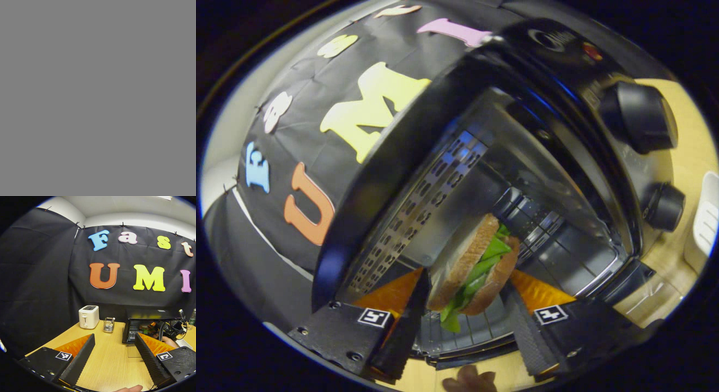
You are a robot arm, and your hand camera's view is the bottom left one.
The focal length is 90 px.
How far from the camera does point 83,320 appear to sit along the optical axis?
57.6 centimetres

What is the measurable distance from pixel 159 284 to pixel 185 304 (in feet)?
1.314

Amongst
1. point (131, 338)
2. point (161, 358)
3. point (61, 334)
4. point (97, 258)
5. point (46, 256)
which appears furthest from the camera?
point (97, 258)

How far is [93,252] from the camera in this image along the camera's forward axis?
843 millimetres

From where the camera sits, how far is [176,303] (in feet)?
2.002

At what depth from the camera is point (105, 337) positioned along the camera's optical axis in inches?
18.22

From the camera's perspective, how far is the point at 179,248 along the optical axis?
60.7cm

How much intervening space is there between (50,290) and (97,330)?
0.541 metres

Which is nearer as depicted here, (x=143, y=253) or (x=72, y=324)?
(x=143, y=253)

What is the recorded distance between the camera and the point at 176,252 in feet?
2.086

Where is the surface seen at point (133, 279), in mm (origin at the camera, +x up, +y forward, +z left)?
(147, 753, -312)

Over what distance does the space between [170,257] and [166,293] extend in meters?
0.490

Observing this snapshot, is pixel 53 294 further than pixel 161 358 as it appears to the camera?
Yes

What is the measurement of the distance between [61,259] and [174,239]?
4.521 ft

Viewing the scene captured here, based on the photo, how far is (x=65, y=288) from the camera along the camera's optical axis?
845 mm

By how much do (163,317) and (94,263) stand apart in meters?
0.775

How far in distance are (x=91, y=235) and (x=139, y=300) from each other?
0.969 meters

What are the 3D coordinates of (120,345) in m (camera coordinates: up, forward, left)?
(-0.303, 0.380, -0.103)

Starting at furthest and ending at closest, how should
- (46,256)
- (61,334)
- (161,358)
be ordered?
(46,256), (61,334), (161,358)

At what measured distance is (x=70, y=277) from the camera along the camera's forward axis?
2.858ft

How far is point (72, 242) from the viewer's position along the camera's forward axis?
81.6 cm

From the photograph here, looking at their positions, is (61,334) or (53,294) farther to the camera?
(53,294)

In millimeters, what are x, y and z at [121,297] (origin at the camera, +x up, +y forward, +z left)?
(-39, 768, -206)
